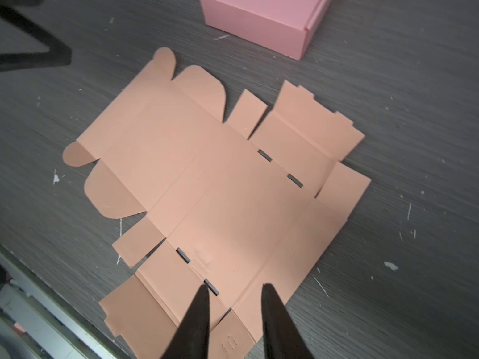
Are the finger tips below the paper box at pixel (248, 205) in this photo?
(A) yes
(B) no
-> A
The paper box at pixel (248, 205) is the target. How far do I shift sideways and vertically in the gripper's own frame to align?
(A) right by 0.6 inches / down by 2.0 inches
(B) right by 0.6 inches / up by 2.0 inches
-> A
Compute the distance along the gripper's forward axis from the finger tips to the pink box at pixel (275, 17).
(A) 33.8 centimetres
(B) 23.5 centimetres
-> B
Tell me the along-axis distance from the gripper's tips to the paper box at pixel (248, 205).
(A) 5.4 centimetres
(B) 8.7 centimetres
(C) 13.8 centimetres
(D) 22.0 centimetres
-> C
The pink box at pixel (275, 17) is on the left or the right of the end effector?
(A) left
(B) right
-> B
